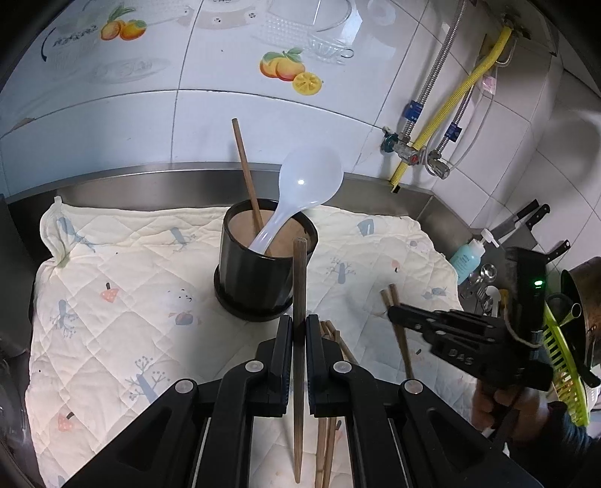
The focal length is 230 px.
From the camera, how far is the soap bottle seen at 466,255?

459 millimetres

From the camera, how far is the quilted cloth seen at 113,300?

220 millimetres

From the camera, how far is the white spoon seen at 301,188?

263 millimetres

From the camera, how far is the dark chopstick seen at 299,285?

125 millimetres

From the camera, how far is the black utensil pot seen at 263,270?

220 millimetres

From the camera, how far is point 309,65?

239 millimetres

